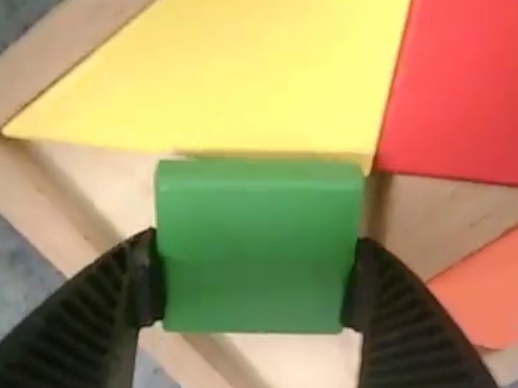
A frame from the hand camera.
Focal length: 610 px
Measured side to side, is the green square @ (259,235) larger than 2 inches? True or false?
Answer:
false
